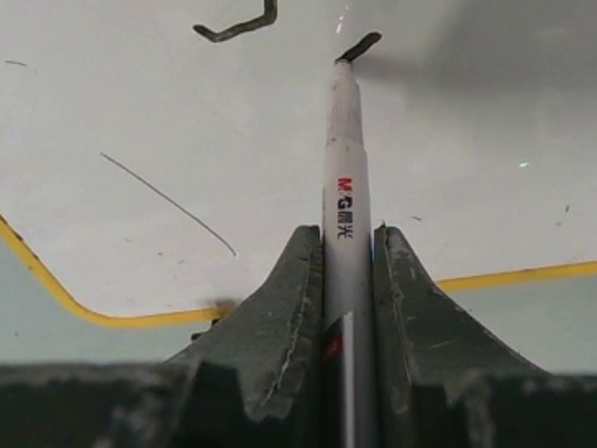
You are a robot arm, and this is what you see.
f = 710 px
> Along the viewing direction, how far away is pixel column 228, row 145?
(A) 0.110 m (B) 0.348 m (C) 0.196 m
C
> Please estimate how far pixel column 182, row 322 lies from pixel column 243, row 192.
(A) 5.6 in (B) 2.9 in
B
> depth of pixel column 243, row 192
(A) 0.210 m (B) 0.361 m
A
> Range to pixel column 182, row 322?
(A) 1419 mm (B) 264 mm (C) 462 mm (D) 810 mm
B
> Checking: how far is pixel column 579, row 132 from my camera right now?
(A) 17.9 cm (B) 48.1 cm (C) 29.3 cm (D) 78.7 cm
A
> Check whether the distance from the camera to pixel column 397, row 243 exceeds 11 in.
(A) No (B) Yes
A
